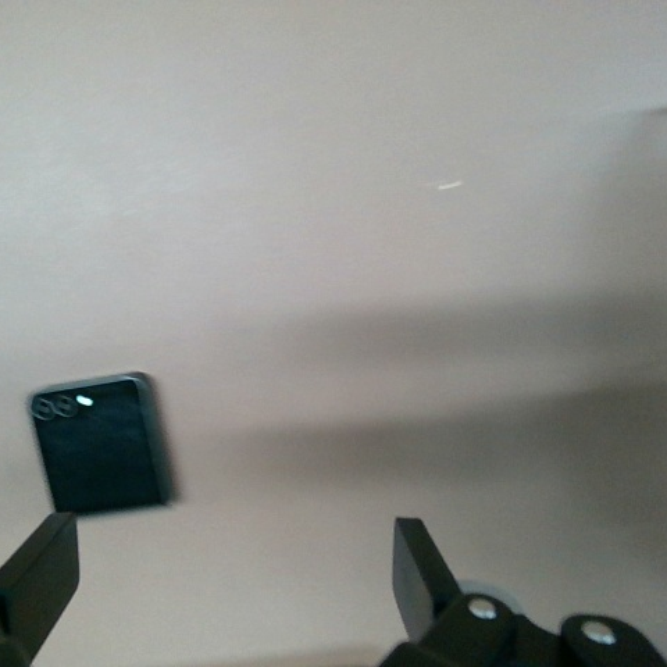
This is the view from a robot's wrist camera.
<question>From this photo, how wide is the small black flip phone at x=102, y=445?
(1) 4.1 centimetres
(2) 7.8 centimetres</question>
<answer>2</answer>
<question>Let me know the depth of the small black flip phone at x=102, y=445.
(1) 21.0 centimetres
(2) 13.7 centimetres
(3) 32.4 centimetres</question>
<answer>3</answer>
